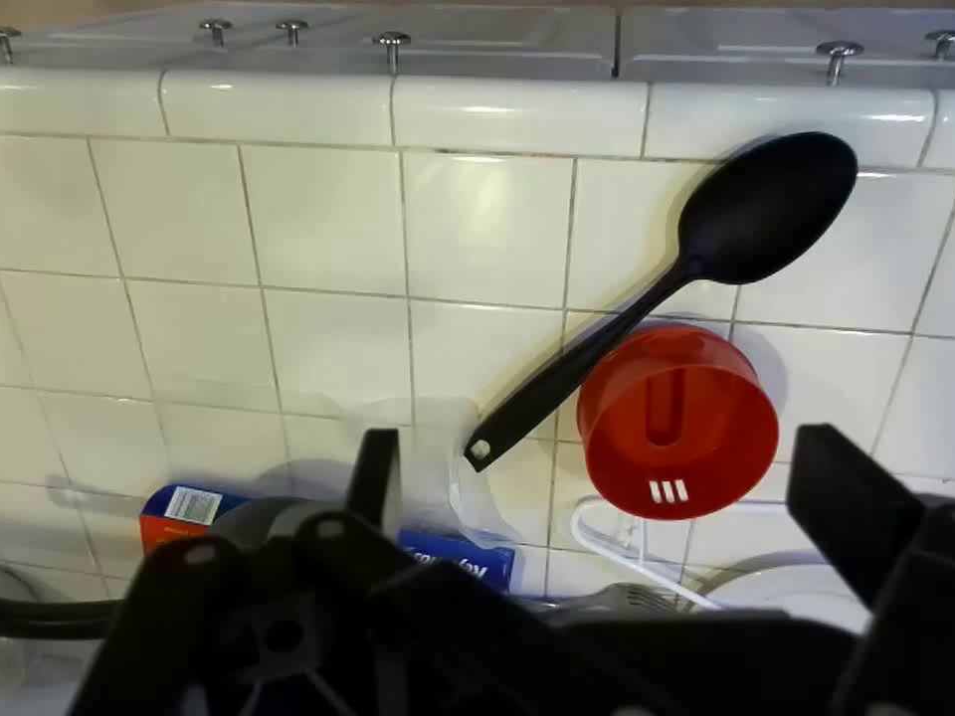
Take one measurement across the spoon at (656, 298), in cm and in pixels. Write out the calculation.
Actual span: about 33.1 cm
Edges: (467, 461), (841, 140)
Span in pixels = sqrt((841 - 467)^2 + (461 - 140)^2) = 493 px
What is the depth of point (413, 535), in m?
0.614
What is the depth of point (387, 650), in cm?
9.5
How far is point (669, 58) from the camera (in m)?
0.443
